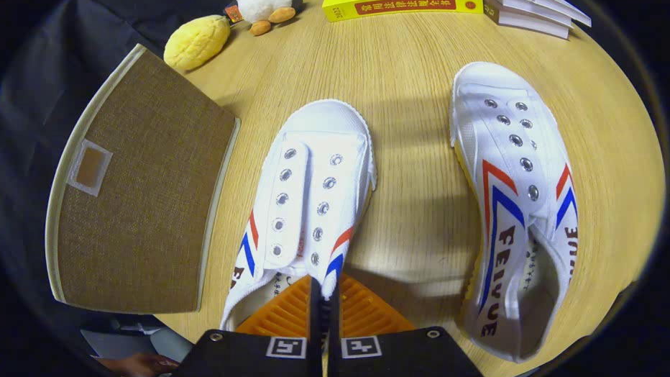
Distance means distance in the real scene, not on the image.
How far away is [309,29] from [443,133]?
31.6 centimetres

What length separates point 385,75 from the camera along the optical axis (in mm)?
222

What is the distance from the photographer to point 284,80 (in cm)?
27.4

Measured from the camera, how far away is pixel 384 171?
0.609 feet

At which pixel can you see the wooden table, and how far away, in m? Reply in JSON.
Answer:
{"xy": [410, 77], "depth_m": 0.210}

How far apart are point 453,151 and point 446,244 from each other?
8.3cm

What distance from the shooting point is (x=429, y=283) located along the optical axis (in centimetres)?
14.4

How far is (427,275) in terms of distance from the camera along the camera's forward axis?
0.147 metres

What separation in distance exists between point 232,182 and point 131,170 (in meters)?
0.116

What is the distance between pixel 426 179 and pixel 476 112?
7.0cm

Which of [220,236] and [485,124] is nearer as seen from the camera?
[485,124]

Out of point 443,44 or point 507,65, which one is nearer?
point 507,65

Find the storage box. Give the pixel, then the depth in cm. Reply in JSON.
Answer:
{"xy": [144, 199], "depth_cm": 14.2}

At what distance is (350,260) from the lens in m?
0.170

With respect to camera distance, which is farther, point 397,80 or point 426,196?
point 397,80

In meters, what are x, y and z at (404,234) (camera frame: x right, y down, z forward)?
(0.050, 0.038, 0.163)

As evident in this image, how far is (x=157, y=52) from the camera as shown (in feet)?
2.061

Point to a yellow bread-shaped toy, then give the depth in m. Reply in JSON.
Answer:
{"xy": [196, 42], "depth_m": 0.329}

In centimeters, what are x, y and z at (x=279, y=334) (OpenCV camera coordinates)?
(-2.1, 6.8, 7.6)

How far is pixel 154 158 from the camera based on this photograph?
0.493 feet
